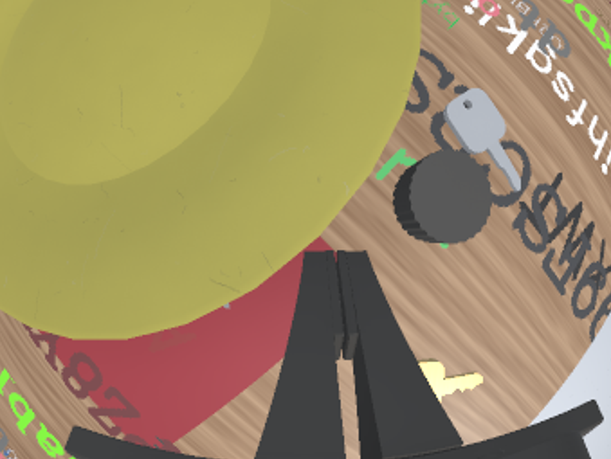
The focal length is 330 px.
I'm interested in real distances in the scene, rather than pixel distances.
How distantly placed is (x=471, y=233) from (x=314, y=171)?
54mm

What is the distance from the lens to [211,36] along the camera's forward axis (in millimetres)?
111

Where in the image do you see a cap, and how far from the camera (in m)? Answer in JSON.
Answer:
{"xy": [444, 198], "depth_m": 0.097}

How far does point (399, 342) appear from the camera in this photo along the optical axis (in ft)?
0.214

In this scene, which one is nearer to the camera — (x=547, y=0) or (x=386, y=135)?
(x=386, y=135)

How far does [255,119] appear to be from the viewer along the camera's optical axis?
0.106 meters

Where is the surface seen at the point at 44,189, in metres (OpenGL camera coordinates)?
(-0.110, 0.013, -0.108)

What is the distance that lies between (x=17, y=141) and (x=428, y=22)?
19.8 cm

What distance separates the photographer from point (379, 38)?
0.096 m

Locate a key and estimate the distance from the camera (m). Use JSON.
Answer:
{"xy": [480, 130], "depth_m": 0.113}

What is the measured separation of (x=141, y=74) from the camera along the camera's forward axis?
0.111m

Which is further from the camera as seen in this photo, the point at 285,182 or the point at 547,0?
the point at 547,0

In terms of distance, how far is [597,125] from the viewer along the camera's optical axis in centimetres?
11.7

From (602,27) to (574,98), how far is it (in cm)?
8.0

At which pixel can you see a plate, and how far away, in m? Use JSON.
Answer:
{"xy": [168, 90], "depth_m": 0.111}

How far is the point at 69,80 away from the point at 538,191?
21.2 centimetres

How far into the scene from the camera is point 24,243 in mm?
100

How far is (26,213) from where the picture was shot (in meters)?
0.105

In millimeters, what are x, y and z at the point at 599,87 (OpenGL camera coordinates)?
(163, 71, -118)
